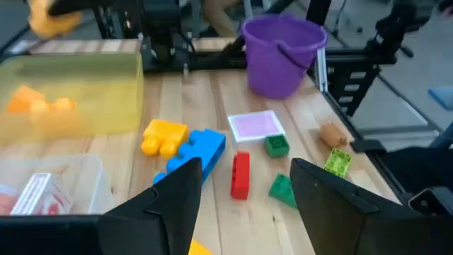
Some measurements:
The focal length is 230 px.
**Question:** How wide is the small yellow plastic brick at (165, 133) from the gripper's point of view?
**Answer:** About 68 millimetres, judging by the image.

**Question:** Which of the long blue plastic brick at (205, 146) and the pink card at (253, 126) is at the front, depth-wise?
**Answer:** That's the long blue plastic brick.

**Question:** What's the real length of the pink card at (253, 126), longest dimension?
**Answer:** About 92 millimetres, I think.

**Question:** Can you estimate how far the pink card at (253, 126) is from the small yellow plastic brick at (165, 133)?
**Answer:** I get 154 millimetres.

